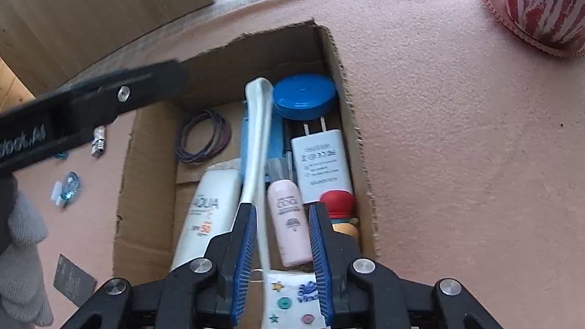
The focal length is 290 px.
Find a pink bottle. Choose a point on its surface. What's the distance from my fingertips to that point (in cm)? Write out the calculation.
Where the fingertips would meet: at (284, 216), depth: about 12.9 cm
Pink bottle: at (290, 222), depth: about 16.7 cm
Ahead = object depth - fingertip depth = 16.7 - 12.9 = 3.8 cm
Right of the fingertips: about 0.4 cm
Down from the fingertips: about 1.4 cm
Distance = sqrt(ahead^2 + right^2 + down^2) = sqrt(3.8^2 + 0.4^2 + 1.4^2) = 4.1 cm
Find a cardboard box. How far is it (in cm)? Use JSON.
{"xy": [340, 75], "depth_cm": 17.6}
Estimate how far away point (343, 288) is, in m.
0.072
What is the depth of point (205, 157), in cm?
24.4
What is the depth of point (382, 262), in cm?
17.1
